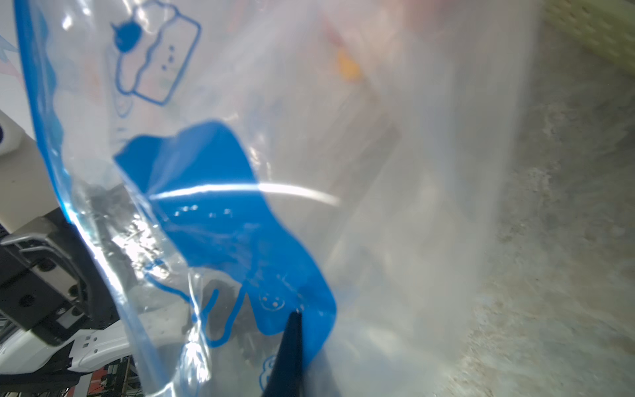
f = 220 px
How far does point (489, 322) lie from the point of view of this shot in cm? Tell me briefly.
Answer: From the viewpoint of this photo, point (489, 322) is 18.7 cm away.
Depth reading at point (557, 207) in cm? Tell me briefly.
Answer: The distance from the camera to point (557, 207) is 17.0 cm.
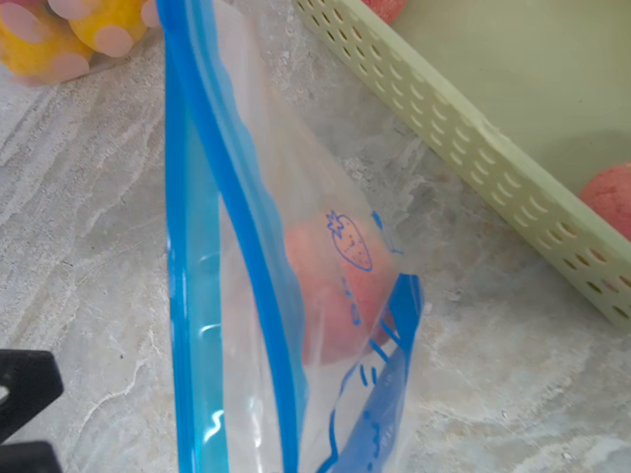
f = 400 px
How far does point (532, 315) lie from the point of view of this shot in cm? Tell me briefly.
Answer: From the viewpoint of this photo, point (532, 315) is 22.7 cm away.
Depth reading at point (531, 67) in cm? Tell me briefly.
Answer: The distance from the camera to point (531, 67) is 25.4 cm.
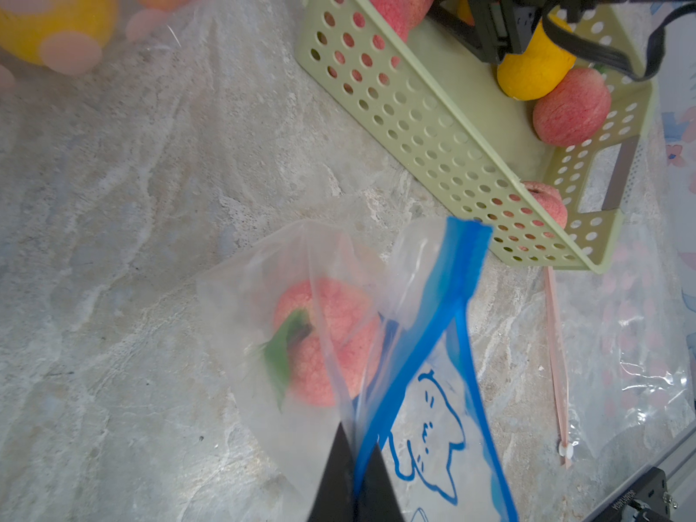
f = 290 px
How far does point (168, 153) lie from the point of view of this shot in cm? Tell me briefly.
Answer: From the viewpoint of this photo, point (168, 153) is 18.4 cm away.
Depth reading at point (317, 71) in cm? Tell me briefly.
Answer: The distance from the camera to point (317, 71) is 21.4 cm.
